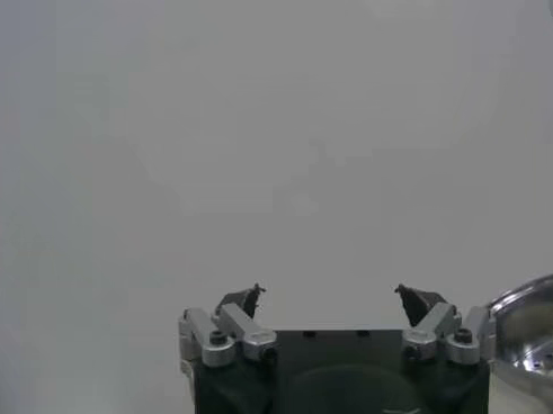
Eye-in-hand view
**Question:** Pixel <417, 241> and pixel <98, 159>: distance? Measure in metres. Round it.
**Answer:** 0.57 metres

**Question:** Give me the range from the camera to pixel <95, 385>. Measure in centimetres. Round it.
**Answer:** 69 centimetres

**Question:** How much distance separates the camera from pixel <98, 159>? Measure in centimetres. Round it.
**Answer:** 68 centimetres

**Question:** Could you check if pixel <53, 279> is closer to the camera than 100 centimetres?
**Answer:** Yes

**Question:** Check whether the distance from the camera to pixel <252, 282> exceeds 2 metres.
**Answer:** No

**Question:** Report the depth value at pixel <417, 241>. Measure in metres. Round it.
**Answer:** 0.60 metres

